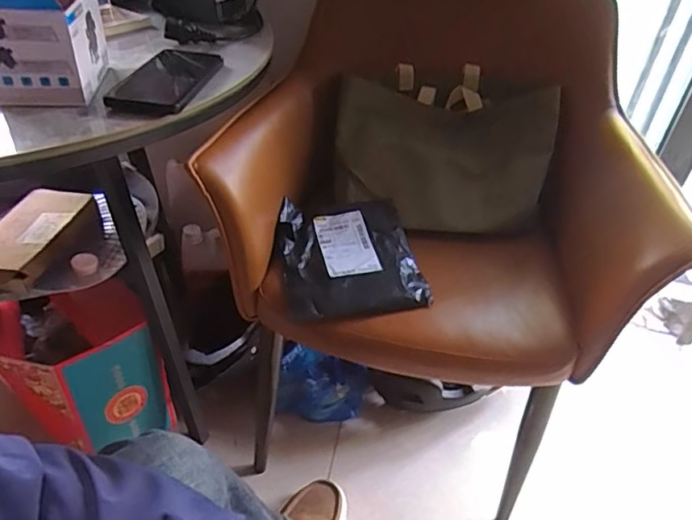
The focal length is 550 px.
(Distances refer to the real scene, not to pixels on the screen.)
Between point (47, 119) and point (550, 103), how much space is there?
27.75 inches

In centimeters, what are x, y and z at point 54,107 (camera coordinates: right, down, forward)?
(-28.3, -14.7, 53.0)

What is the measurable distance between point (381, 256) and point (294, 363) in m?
0.403

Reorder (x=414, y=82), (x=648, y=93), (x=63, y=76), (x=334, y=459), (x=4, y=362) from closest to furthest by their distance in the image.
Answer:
(x=63, y=76)
(x=4, y=362)
(x=414, y=82)
(x=334, y=459)
(x=648, y=93)

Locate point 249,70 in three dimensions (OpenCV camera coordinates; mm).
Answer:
(-114, -223, 645)

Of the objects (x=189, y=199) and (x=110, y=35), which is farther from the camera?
(x=189, y=199)

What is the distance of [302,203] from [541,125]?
396mm

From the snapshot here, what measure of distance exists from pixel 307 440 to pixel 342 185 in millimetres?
506

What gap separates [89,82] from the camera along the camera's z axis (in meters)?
0.549

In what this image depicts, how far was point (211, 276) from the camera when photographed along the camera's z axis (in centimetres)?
124.7

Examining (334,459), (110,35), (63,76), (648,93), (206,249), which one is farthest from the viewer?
(648,93)

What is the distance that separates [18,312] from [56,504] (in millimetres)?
730

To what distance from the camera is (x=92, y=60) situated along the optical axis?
555 millimetres

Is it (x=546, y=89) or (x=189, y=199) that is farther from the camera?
(x=189, y=199)

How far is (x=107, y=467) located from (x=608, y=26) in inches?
33.92

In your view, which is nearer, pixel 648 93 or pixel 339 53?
pixel 339 53

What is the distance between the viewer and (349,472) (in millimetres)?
1010

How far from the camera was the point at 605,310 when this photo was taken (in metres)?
0.671

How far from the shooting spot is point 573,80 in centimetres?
84.7

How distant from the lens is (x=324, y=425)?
1072 millimetres

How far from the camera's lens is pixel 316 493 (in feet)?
2.989

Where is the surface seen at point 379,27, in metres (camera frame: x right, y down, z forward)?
(0.054, -0.376, 0.885)

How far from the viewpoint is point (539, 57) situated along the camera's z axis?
2.816ft
